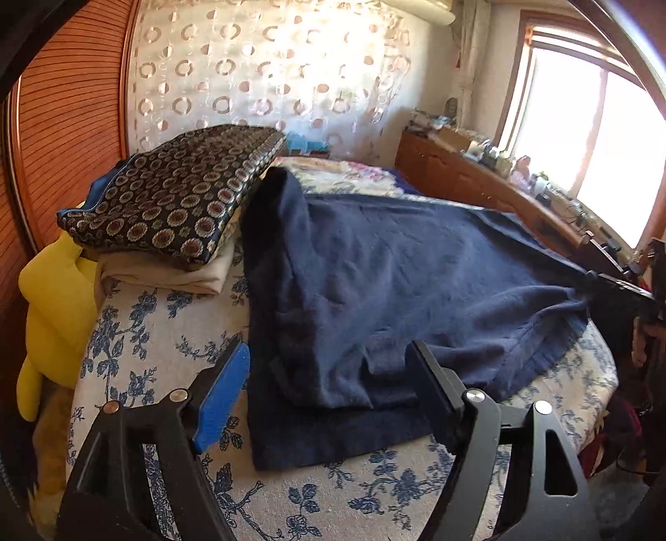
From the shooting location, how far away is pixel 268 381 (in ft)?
0.477

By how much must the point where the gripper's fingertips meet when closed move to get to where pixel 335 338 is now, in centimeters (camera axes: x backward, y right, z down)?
(-3.7, 0.6, 0.3)

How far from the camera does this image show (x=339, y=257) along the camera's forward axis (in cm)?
23.9

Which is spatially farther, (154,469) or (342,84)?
(342,84)

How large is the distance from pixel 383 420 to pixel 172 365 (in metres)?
0.138

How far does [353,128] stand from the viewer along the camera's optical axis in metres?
1.817

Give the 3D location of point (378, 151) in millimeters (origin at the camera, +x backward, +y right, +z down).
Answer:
(-2005, 445, -1124)

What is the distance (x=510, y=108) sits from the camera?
1216 mm

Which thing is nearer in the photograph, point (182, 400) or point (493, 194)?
point (182, 400)

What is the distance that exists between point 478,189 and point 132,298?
174.5cm

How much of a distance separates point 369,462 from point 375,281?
0.152 metres

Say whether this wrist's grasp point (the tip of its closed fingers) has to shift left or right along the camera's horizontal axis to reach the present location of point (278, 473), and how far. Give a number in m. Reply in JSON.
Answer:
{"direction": "left", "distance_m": 0.026}

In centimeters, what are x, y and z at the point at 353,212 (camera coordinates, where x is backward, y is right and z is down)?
(-31.1, 3.3, -8.5)

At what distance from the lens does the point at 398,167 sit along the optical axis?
6.830 feet

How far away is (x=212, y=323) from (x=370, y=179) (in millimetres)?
1274

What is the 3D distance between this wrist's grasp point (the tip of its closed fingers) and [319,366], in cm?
2.3

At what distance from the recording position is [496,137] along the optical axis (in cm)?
143.0

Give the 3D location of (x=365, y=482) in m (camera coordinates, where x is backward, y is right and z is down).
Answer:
(-0.110, 0.021, 0.112)

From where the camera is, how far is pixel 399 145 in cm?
200.8

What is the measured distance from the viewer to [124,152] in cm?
74.3

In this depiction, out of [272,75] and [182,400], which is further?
[272,75]

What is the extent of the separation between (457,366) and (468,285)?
125 mm

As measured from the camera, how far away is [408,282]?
238 mm

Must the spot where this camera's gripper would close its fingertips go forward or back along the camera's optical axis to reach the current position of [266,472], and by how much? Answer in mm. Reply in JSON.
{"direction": "back", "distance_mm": 24}

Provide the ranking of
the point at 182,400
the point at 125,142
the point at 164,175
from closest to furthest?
the point at 182,400, the point at 164,175, the point at 125,142

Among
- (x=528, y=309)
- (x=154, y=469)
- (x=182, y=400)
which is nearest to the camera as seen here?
(x=182, y=400)

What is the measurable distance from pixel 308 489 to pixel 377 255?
0.217m
